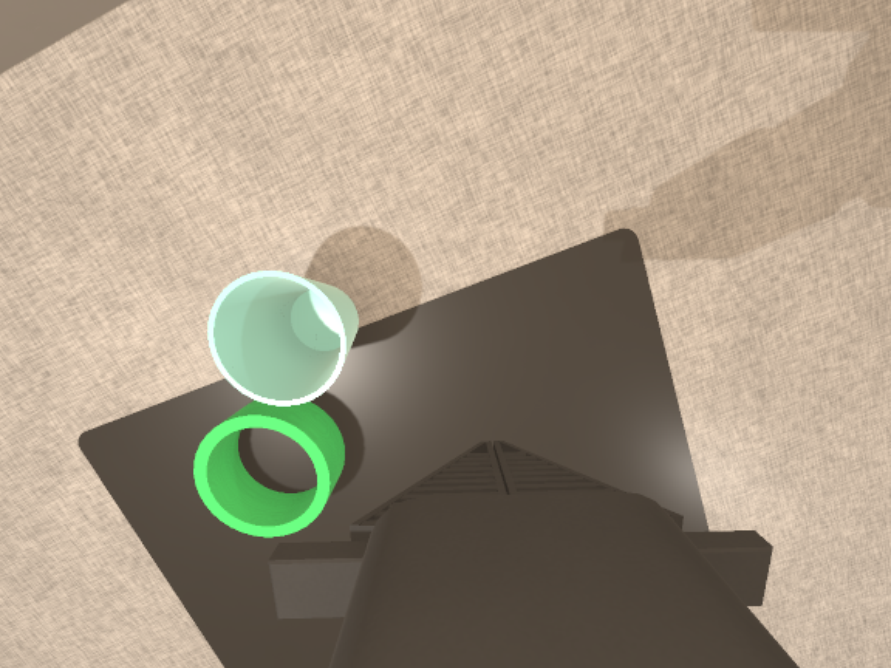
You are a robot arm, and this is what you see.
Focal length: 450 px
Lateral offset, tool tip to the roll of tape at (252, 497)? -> 6.6 in to the left
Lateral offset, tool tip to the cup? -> 5.2 in to the left
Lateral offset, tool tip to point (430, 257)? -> 1.1 in to the left
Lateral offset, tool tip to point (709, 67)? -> 6.1 in to the right
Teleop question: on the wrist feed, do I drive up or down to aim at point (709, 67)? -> Up
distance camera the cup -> 12.2 in
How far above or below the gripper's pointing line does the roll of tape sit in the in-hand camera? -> 4.7 in down
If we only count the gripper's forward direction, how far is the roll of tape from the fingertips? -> 7.2 in
